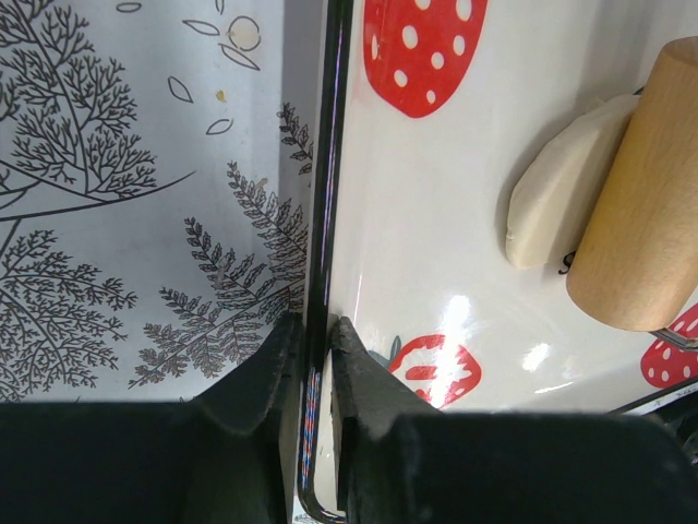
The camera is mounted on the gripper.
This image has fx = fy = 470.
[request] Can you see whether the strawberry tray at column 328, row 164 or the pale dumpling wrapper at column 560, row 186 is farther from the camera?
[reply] The pale dumpling wrapper.
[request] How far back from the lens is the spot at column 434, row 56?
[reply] 12.9 cm.
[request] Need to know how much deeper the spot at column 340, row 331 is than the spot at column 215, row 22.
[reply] 2.5 cm.
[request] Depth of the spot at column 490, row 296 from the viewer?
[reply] 19.2 cm.
